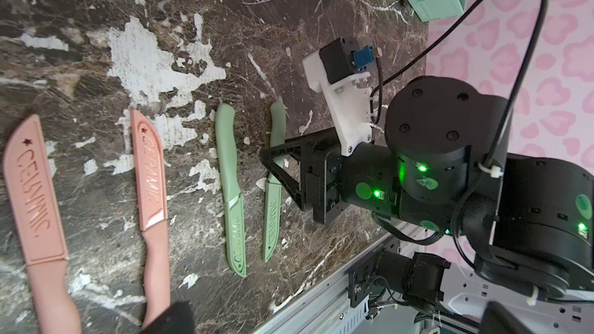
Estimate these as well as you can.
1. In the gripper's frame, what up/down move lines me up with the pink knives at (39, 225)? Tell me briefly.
Shift 3.2 cm down.
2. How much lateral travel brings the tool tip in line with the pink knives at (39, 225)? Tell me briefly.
18.2 cm left or so.
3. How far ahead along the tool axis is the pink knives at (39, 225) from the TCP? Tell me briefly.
Roughly 7.9 cm ahead of the tips.
